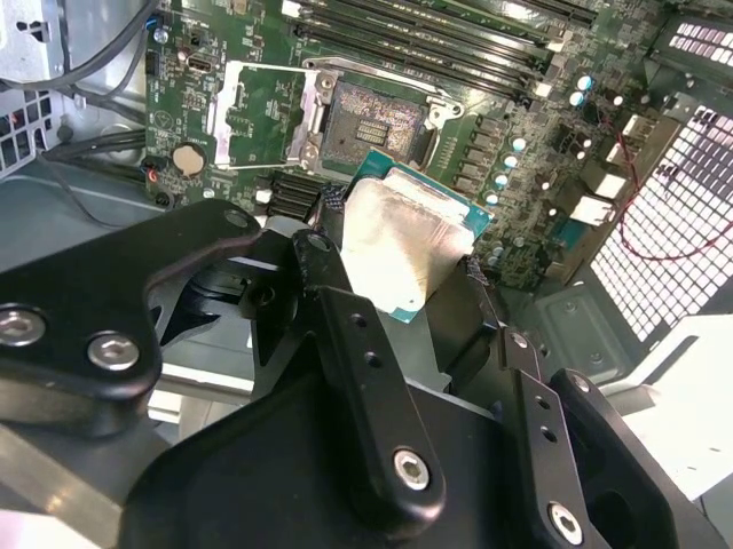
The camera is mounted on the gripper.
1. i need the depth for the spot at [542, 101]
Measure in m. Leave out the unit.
0.279
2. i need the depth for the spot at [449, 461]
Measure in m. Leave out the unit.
0.073
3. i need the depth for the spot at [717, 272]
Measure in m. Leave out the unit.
0.211
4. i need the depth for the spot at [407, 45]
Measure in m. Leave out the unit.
0.261
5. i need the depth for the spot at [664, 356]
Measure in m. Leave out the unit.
0.221
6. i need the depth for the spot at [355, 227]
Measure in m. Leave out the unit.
0.141
